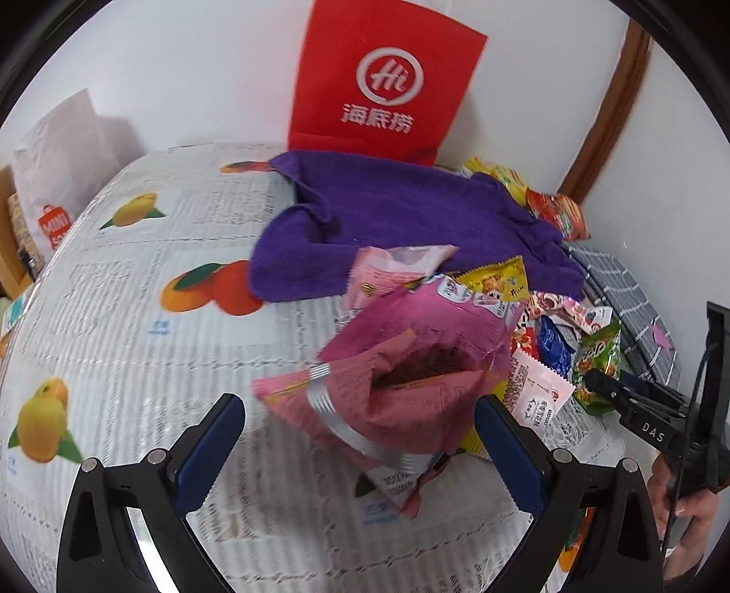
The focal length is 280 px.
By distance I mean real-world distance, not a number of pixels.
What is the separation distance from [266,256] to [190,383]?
3.66 inches

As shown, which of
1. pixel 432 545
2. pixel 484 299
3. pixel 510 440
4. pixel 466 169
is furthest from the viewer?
pixel 466 169

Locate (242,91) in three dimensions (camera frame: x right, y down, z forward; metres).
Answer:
(-0.189, -0.361, 0.310)

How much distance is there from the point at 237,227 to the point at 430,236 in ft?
0.626

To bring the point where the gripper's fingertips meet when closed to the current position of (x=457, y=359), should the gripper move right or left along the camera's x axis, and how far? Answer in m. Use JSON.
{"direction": "right", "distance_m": 0.047}

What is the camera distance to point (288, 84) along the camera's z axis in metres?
0.321

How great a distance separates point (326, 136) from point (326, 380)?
341 mm

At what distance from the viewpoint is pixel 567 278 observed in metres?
0.263

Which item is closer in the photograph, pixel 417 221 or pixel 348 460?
pixel 348 460

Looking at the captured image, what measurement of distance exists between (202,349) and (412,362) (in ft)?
0.403

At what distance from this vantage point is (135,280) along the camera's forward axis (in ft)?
0.552

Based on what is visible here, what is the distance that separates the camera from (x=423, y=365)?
0.127m

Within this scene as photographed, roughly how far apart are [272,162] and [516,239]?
13.09 inches

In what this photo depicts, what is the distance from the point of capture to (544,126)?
42.1 centimetres

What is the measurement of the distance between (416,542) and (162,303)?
217 mm

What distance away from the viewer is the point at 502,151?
47.7 cm

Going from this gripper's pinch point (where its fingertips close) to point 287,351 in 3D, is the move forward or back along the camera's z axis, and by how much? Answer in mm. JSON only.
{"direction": "forward", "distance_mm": 34}

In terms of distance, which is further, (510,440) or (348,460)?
(348,460)

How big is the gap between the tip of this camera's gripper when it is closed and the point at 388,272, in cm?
7.5

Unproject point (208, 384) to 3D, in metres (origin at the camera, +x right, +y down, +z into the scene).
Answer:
(-0.086, 0.037, 0.139)

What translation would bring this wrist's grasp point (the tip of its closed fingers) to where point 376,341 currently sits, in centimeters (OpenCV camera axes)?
(0.9, -2.2, 2.1)

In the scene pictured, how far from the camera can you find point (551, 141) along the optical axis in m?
0.453

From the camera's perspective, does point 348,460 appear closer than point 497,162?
Yes

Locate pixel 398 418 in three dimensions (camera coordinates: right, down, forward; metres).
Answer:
(0.015, 0.039, 0.104)

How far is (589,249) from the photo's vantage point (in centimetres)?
38.0

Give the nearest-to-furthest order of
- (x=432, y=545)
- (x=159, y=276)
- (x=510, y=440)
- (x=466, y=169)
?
(x=510, y=440)
(x=432, y=545)
(x=159, y=276)
(x=466, y=169)

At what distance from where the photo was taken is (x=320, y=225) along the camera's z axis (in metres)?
0.218
